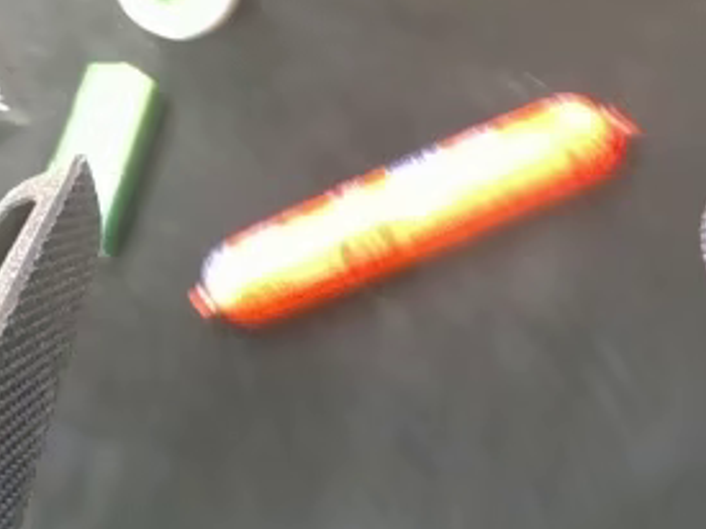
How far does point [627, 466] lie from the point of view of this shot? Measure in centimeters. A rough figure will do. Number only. 30
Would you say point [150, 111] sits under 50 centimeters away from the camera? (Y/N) Y
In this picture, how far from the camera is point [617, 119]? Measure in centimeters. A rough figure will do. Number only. 33
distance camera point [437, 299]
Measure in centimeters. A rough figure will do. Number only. 33
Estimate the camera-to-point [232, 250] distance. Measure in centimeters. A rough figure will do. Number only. 33
